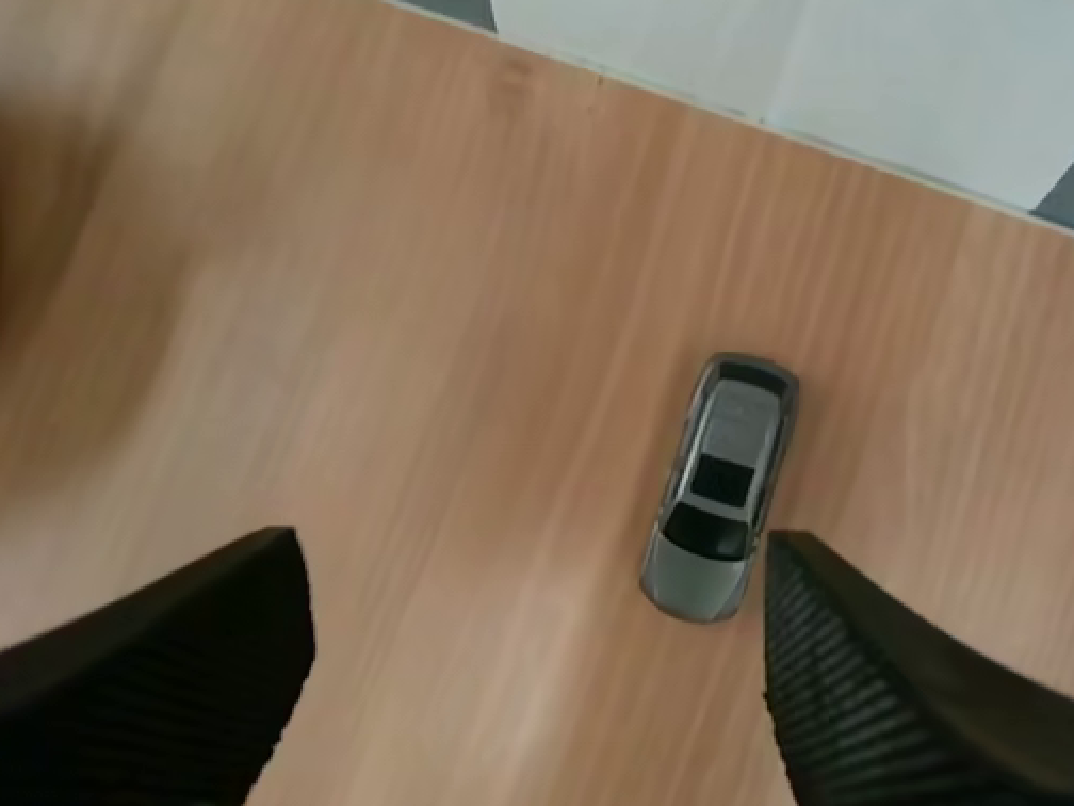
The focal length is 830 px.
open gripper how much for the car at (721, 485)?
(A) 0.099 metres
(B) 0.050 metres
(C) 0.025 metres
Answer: (C)
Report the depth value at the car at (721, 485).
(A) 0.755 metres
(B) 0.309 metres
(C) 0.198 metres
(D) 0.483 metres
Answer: (C)
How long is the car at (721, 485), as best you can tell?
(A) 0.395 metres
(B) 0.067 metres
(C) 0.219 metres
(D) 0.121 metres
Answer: (B)
